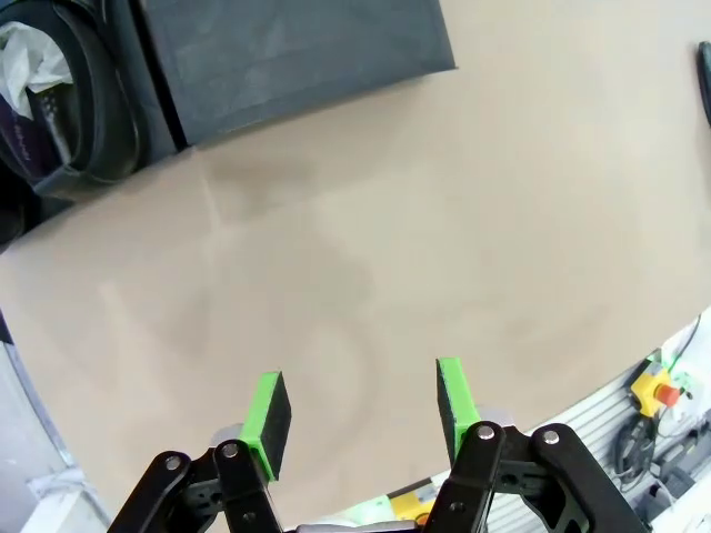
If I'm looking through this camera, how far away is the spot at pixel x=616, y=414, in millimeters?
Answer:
It's 637 mm away.
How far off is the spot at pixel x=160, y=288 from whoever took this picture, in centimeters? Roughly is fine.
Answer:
It's 33 cm away.
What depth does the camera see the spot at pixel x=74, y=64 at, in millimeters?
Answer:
It's about 153 mm away.
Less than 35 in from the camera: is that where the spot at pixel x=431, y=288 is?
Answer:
yep
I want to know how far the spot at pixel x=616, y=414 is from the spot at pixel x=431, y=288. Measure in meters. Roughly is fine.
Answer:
Around 0.57 m.
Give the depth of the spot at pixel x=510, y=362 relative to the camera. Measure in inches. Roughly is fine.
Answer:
16 in or so.
